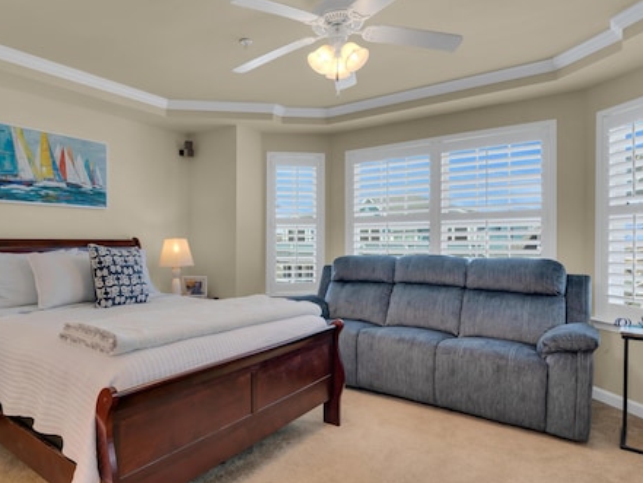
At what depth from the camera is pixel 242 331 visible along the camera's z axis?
241 cm

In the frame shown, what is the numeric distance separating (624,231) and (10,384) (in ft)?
13.6

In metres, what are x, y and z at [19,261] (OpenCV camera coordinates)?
(-2.24, 0.15, 3.09)

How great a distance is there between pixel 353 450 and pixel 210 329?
3.93 feet

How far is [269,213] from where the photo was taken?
198 inches

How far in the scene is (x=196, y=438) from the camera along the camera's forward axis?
200 cm

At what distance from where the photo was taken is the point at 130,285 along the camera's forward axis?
326 cm

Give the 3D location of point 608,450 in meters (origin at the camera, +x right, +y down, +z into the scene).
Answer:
(1.70, 1.26, 2.96)

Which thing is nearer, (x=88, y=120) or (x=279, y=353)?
(x=279, y=353)

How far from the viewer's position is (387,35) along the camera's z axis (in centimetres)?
240

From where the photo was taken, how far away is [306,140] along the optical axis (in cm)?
520

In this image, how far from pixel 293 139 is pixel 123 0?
2.81 metres

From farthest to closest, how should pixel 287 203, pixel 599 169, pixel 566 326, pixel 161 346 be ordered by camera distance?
pixel 287 203 > pixel 599 169 > pixel 566 326 > pixel 161 346

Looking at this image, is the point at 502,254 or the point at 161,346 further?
the point at 502,254

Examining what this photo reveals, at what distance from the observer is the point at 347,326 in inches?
156

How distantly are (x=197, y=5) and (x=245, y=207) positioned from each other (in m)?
2.46

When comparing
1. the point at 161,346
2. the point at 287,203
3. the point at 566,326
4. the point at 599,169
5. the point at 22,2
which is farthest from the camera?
the point at 287,203

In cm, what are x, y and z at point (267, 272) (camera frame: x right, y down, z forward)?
(-62, 34, 504)

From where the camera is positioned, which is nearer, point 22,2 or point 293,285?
point 22,2

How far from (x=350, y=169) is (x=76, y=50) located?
9.85ft

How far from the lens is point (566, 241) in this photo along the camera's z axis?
4135 mm

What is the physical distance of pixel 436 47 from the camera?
2445 millimetres

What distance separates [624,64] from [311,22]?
2.47m
